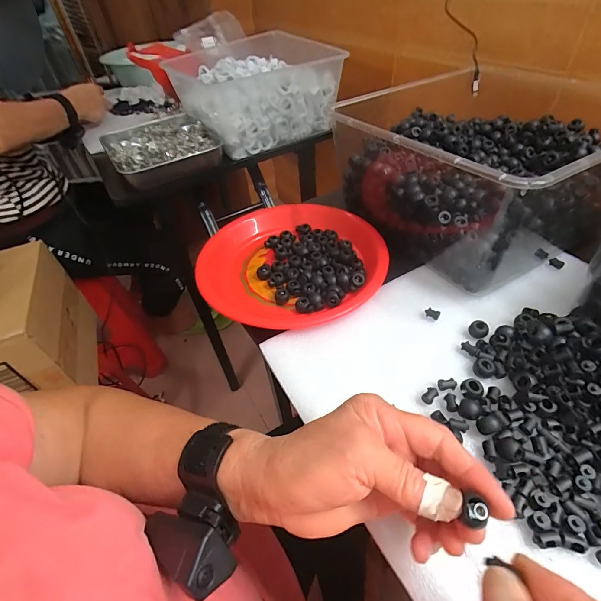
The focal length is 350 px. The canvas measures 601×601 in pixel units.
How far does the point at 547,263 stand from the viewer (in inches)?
15.84

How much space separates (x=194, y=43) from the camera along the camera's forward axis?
0.836 metres

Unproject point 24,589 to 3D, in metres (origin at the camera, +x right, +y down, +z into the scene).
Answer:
(-0.126, 0.132, 0.158)

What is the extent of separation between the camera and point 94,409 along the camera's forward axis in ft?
0.978

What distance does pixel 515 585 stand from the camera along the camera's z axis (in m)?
0.143

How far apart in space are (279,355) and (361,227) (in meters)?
0.218

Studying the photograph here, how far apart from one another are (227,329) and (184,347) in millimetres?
174

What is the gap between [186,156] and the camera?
62.4cm

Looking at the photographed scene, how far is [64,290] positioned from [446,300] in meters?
0.705

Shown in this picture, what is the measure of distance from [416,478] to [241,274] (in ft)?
1.014

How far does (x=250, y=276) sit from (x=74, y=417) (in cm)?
23.4

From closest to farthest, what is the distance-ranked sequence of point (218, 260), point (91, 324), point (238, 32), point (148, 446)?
point (148, 446)
point (218, 260)
point (91, 324)
point (238, 32)

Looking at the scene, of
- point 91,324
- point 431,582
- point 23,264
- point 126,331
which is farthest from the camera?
point 126,331

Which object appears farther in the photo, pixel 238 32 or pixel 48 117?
pixel 238 32

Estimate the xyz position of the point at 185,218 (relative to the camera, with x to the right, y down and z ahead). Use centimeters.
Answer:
(-27.7, -19.9, 83.5)

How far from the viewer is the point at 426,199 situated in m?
0.371

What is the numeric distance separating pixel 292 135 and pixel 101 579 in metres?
0.733

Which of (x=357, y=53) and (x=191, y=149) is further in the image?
(x=357, y=53)

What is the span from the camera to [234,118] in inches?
25.55

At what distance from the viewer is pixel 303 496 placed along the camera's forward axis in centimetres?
19.3

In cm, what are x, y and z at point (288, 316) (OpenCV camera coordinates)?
(-1.3, 1.7, 37.0)

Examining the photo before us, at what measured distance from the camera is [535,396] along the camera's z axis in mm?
272

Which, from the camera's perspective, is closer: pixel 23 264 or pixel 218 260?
pixel 218 260
